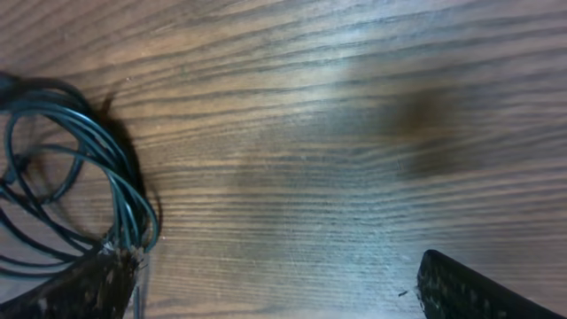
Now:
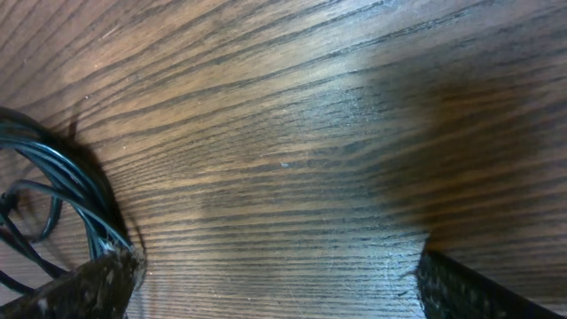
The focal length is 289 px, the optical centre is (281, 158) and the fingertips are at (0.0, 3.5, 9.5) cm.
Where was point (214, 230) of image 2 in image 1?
[233, 204]
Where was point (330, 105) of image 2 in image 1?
[347, 117]
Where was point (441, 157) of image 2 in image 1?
[423, 164]
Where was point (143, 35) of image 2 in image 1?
[196, 37]
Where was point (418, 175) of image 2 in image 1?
[403, 175]
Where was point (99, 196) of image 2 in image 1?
[128, 166]
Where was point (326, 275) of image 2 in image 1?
[322, 244]
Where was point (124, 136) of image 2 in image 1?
[160, 118]
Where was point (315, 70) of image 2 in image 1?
[340, 90]
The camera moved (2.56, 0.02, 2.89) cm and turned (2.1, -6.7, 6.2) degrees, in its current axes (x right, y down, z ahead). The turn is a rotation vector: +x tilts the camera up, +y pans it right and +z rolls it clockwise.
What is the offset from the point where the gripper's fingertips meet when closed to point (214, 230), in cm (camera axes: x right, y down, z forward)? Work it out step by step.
Match in image 1: (233, 204)
Lens distortion: small
With the camera's turn undone = (233, 204) rotated by (-2.1, 6.7, -6.2) degrees = (273, 217)
Shift in x = 273 - 214 = 59 px
Pixels from centre = 273 - 281 = -8 px
Depth = (focal length * move right - pixels from centre * move ahead) / shift = (289 * 2.56 - (-8) * 2.89) / 59 = (739.84 - (-23.12)) / 59 = 762.96 / 59 = 12.9 cm
Right of the camera = (x - centre x) * depth / focal length = (214 - 281) * 12.9 / 289 = -3.0 cm
Down from the camera = (y - centre y) * depth / focal length = (230 - 158) * 12.9 / 289 = 3.2 cm
Offset = (right, down, depth) - fingertips = (-3.0, 3.2, 12.9) - (0.0, 3.5, 9.5) = (-3.0, -0.3, 3.4) cm
Between the fingers? no
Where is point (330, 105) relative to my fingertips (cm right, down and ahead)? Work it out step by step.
Match in image 1: (347, 117)
Lens distortion: small
With the camera's turn undone = (347, 117) rotated by (-2.1, 6.7, -6.2) degrees = (379, 118)
Shift in x = 379 - 330 = 49 px
Pixels from centre = 379 - 281 = 98 px
Depth = (focal length * move right - pixels from centre * move ahead) / shift = (289 * 2.56 - 98 * 2.89) / 49 = (739.84 - 283.22) / 49 = 456.62 / 49 = 9.3 cm
Right of the camera = (x - centre x) * depth / focal length = (330 - 281) * 9.3 / 289 = 1.6 cm
Down from the camera = (y - centre y) * depth / focal length = (105 - 158) * 9.3 / 289 = -1.7 cm
Offset = (right, down, depth) - fingertips = (1.6, -1.7, 9.3) - (0.0, 3.5, 9.5) = (1.6, -5.2, -0.2) cm
Between the fingers? no
